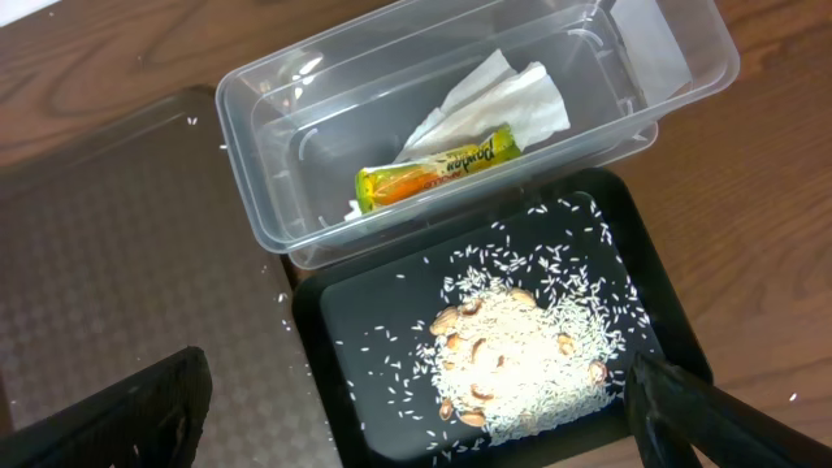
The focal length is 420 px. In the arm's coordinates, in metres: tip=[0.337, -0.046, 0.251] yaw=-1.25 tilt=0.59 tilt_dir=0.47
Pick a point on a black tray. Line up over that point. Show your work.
Black tray: at (359, 297)
Going straight down, the gripper lands at: (445, 323)
Offset right in the image ≈ -0.072 m
Offset up in the image ≈ 0.021 m
Image right, in the arm's axes = (cos(yaw), sin(yaw)) = (cos(-1.25), sin(-1.25)) = (0.315, -0.949)
Image up, in the arm's axes = (-sin(yaw), cos(yaw)) = (0.949, 0.315)
Move = offset right · image right + offset up · image up = -0.072 · (0.315, -0.949) + 0.021 · (0.949, 0.315) = (-0.003, 0.075) m
New position = tip + move = (0.337, -0.046) + (-0.003, 0.075) = (0.334, 0.029) m
Length of the move = √((-0.003)² + 0.075²) = 0.075 m
Lined up before moving (within 0.02 m)? 0.075 ≥ 0.02, so no
